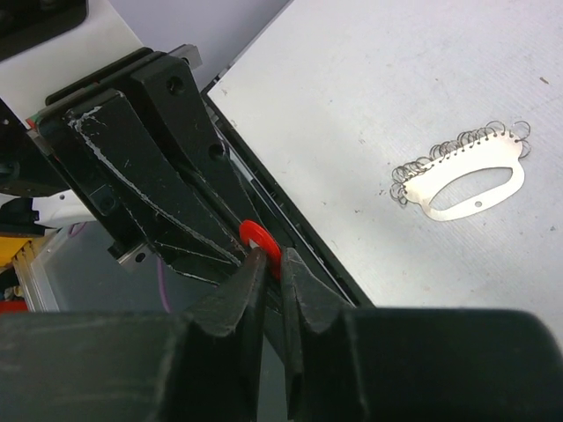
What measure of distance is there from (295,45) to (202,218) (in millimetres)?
530

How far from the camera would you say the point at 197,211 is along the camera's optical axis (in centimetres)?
14.8

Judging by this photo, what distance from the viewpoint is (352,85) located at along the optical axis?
53.2 centimetres

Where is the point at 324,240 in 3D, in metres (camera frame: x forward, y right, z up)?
(0.511, 0.063, -0.043)

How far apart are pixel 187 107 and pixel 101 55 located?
0.042m

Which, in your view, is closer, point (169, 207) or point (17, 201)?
point (169, 207)

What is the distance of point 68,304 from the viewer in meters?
0.714

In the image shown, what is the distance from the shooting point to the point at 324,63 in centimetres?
56.0

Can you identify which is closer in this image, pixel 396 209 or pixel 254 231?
pixel 254 231

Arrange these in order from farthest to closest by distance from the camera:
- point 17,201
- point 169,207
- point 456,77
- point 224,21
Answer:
point 224,21 → point 456,77 → point 17,201 → point 169,207

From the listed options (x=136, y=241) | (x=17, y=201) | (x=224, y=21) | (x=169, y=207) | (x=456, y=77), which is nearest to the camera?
(x=169, y=207)

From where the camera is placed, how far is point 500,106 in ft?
1.450

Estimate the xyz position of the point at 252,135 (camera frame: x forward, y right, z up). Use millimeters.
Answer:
(598, -50, 131)

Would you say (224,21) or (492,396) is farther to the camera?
(224,21)

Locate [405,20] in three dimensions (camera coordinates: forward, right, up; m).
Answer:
(0.514, 0.186, 0.285)

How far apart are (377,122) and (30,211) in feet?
1.575

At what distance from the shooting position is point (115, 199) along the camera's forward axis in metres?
0.158

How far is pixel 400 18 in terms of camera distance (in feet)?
1.699

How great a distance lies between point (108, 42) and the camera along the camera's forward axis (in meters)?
0.143

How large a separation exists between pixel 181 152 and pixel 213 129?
0.018 metres

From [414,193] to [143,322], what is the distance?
473mm

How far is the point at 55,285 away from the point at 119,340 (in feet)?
2.833

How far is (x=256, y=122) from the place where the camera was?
0.598 m
